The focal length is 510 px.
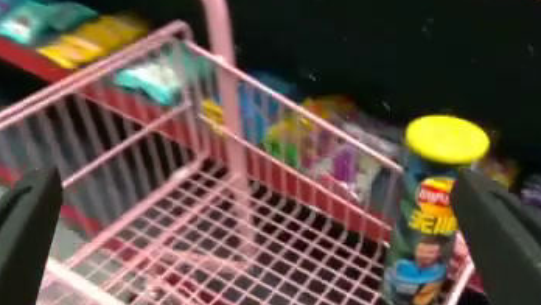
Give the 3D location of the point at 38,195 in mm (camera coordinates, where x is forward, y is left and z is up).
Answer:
(110, 53, -10)

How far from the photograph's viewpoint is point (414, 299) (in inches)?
21.60

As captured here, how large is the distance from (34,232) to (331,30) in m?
0.97

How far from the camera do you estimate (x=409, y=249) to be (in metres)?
0.52

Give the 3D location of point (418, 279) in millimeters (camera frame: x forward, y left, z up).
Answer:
(531, -155, -134)

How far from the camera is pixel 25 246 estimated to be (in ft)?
0.33

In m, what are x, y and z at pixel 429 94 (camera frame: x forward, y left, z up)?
(0.997, -0.299, 0.106)

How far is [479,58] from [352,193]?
0.33m

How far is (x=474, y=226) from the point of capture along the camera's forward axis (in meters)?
0.12

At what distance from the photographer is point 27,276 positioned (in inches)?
3.91

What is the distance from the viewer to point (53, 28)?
1.12m

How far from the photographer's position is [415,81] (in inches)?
39.21

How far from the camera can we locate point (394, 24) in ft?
3.16

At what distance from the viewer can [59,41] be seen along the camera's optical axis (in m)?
1.09

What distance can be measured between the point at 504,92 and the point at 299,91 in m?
0.38

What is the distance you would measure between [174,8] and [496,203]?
1155 mm

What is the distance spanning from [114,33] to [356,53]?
0.53m

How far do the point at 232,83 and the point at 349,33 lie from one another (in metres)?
0.43
